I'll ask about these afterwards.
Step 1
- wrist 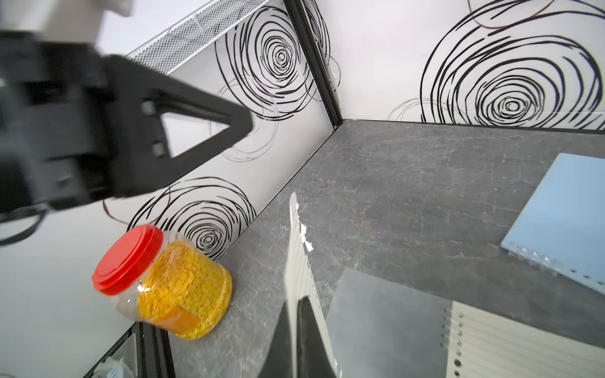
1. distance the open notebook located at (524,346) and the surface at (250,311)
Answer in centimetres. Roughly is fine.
37 centimetres.
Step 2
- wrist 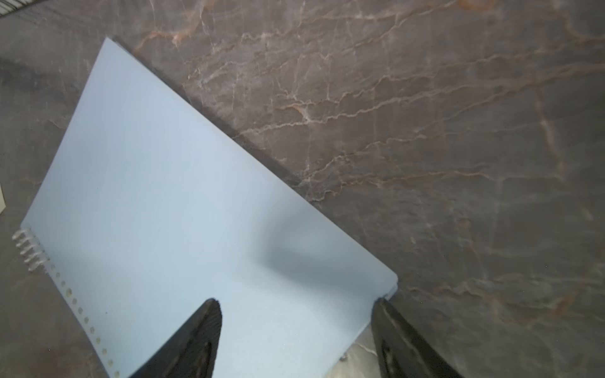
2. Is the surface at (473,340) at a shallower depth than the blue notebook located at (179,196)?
Yes.
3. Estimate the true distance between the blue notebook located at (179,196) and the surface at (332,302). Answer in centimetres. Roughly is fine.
11 centimetres.
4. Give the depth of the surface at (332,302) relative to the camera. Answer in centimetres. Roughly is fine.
11 centimetres.
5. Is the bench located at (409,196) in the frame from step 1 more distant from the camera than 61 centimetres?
No.
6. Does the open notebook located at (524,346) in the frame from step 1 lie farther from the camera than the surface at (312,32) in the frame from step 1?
No.
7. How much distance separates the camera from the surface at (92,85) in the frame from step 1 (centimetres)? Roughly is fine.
9 centimetres.
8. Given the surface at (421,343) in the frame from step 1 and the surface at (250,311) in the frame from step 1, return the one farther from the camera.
The surface at (250,311) in the frame from step 1.
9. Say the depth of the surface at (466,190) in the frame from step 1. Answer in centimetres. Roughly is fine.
35 centimetres.
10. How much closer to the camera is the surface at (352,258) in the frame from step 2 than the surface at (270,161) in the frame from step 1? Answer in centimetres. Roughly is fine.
53 centimetres.
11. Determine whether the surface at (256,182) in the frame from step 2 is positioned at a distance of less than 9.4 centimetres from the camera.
No.
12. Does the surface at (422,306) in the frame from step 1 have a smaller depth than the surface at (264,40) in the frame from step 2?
No.
